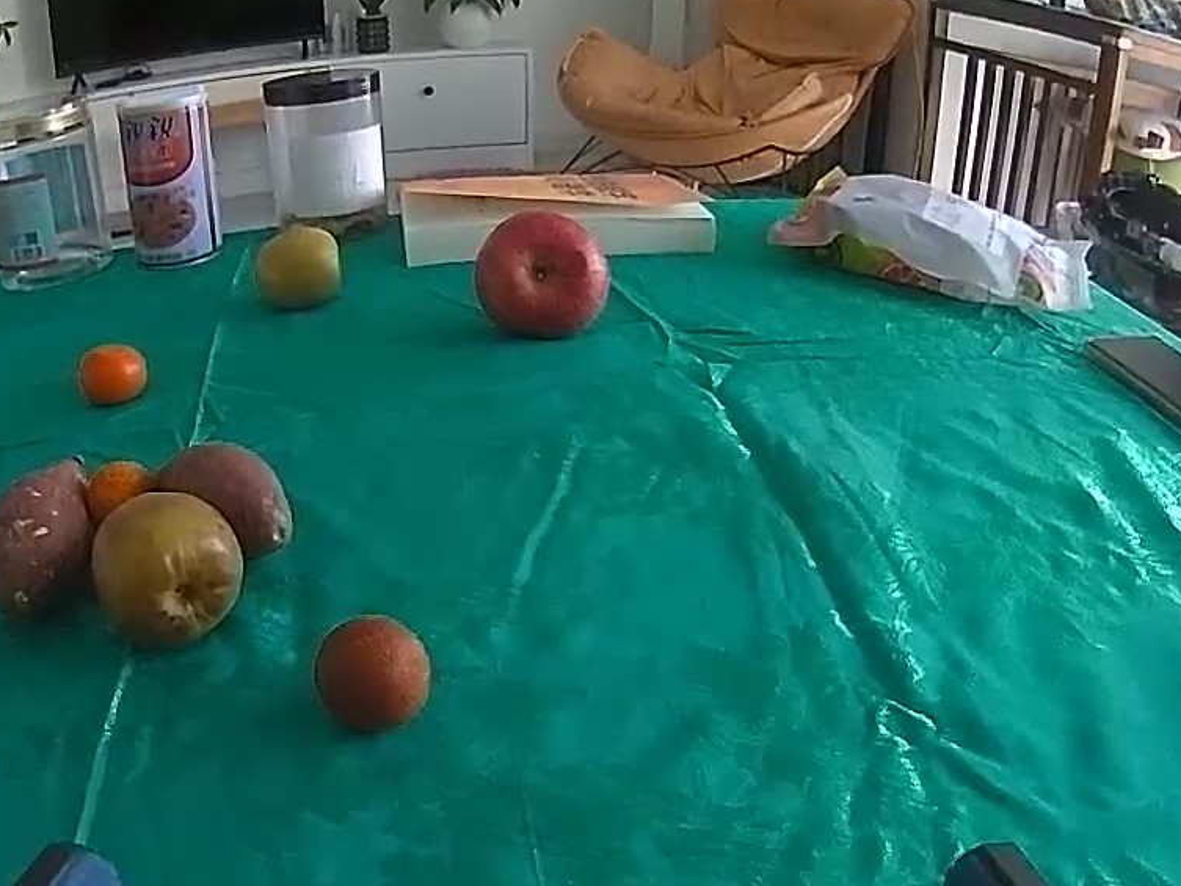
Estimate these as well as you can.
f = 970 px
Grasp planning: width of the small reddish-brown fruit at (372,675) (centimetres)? about 3.3 cm
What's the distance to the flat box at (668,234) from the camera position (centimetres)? about 61.0 cm
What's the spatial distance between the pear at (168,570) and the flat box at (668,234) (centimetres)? about 44.9 cm
